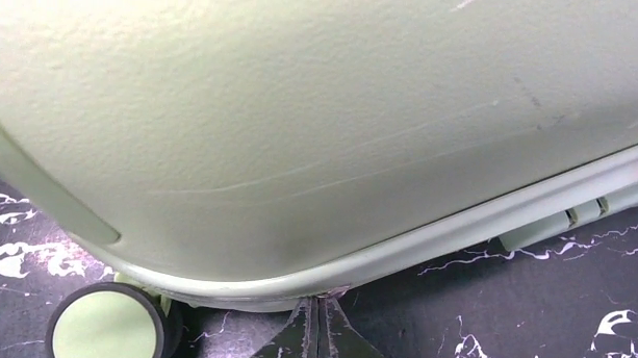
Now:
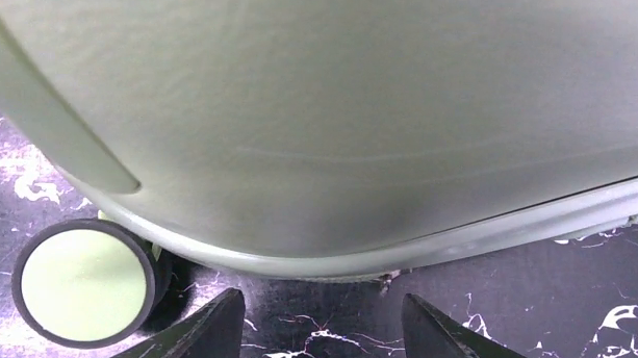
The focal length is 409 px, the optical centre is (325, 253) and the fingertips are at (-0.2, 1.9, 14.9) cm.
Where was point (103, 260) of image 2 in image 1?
[118, 316]
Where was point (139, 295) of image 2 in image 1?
[151, 343]
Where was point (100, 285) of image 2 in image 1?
[117, 337]
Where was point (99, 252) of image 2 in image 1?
[115, 310]
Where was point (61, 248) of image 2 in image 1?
[84, 309]
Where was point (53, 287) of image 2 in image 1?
[78, 344]
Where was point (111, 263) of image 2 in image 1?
[125, 318]
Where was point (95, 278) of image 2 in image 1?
[112, 332]
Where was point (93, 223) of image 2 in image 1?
[108, 285]
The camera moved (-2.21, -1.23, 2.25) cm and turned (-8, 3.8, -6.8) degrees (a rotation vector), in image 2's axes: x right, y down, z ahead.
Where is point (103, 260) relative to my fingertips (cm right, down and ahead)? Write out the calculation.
Same point in image 1: (118, 316)
Lens distortion: small
Without the rotation = (118, 316) rotated by (8, -3.8, 6.8) degrees = (82, 233)
Parallax in y = 233 - 260 = -27 px
Pixels from centre = 233 - 253 = -20 px
Depth = (focal length * move down - pixels from centre * move ahead) / parallax = (409 * (-1.23) - (-20) * 2.25) / (-27) = (-503.07 - (-45)) / (-27) = -458.07 / (-27) = 17.0 cm
Right of the camera = (x - centre x) * depth / focal length = (103 - 325) * 17.0 / 409 = -9.2 cm
Down from the camera = (y - centre y) * depth / focal length = (260 - 253) * 17.0 / 409 = 0.3 cm
Offset = (right, down, depth) - fingertips = (-9.2, 0.3, 17.0) - (-0.2, 1.9, 14.9) = (-9.0, -1.6, 2.1) cm
Between the fingers? no
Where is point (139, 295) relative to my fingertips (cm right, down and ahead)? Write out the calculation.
Same point in image 1: (151, 343)
Lens distortion: small
Without the rotation = (151, 343) rotated by (8, -3.8, 6.8) degrees = (115, 264)
Parallax in y = 264 - 295 = -31 px
Pixels from centre = 264 - 253 = 11 px
Depth = (focal length * move down - pixels from centre * move ahead) / parallax = (409 * (-1.23) - 11 * 2.25) / (-31) = (-503.07 - 24.75) / (-31) = -527.82 / (-31) = 17.0 cm
Right of the camera = (x - centre x) * depth / focal length = (139 - 325) * 17.0 / 409 = -7.7 cm
Down from the camera = (y - centre y) * depth / focal length = (295 - 253) * 17.0 / 409 = 1.7 cm
Offset = (right, down, depth) - fingertips = (-7.7, 1.7, 17.0) - (-0.2, 1.9, 14.9) = (-7.5, -0.2, 2.1) cm
Between the fingers? no
